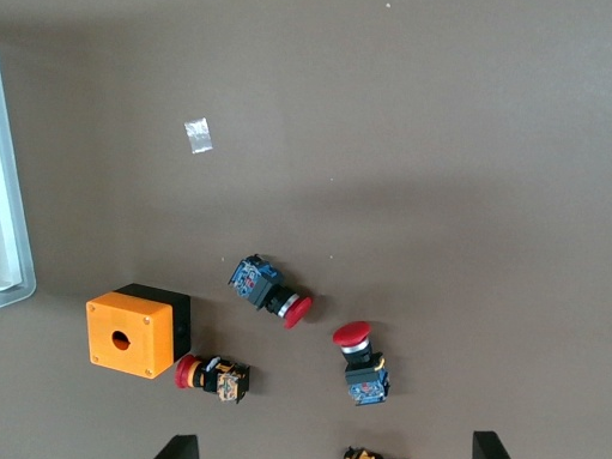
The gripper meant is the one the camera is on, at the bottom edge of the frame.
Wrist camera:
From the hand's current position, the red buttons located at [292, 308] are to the left.
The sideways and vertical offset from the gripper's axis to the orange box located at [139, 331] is 22 cm to the left and 3 cm down.
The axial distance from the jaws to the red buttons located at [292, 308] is 29 cm.
